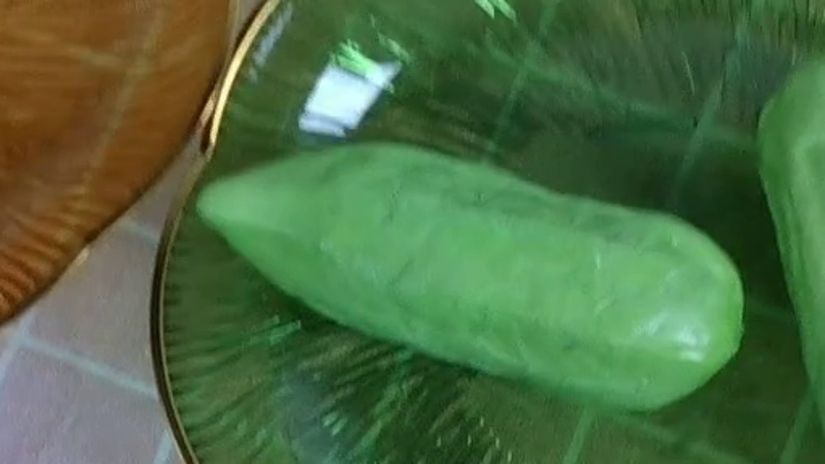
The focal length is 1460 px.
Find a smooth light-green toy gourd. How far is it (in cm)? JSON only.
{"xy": [559, 290], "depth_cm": 33.4}
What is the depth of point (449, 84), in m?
0.388
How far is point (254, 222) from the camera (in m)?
0.348
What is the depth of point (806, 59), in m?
0.378
